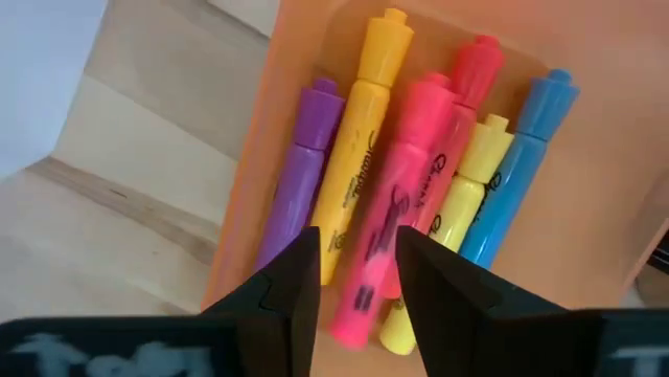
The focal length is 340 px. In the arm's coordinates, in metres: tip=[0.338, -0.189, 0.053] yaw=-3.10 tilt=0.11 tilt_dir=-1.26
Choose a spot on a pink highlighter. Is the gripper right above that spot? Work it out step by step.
Pink highlighter: at (402, 204)
Spot straight below the gripper: (358, 205)
Error right in the image: about 0.019 m
Error up in the image: about 0.002 m
Image right, in the arm's axes = (cos(yaw), sin(yaw)) = (cos(-3.10), sin(-3.10)) = (-0.999, -0.042)
Image up, in the arm's axes = (-sin(yaw), cos(yaw)) = (0.042, -0.999)
Move = error right * image right + error up * image up = 0.019 * (-0.999, -0.042) + 0.002 * (0.042, -0.999) = (-0.019, -0.003) m
New position = tip + move = (0.338, -0.189) + (-0.019, -0.003) = (0.319, -0.192) m
Distance to move = sqrt((-0.019)^2 + (-0.003)^2) = 0.019 m
Lined up (within 0.02 m)? 0.019 < 0.02, so yes
